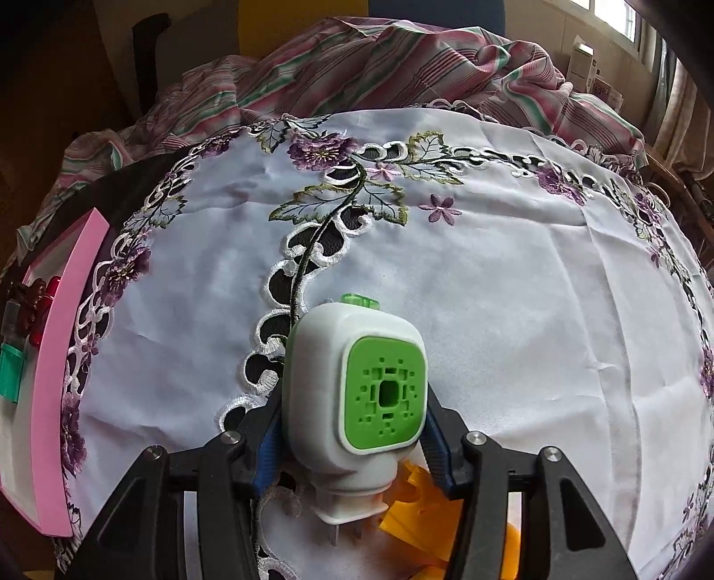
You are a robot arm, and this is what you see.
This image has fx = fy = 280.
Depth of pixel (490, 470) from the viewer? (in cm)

From where the picture was taken, pixel (490, 470) is about 6.0 cm away.

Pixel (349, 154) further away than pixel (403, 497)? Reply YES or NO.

YES

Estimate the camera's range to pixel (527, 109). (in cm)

The camera is separated from pixel (527, 109) by 22.5 cm.

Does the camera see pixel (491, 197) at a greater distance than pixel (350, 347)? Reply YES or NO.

YES

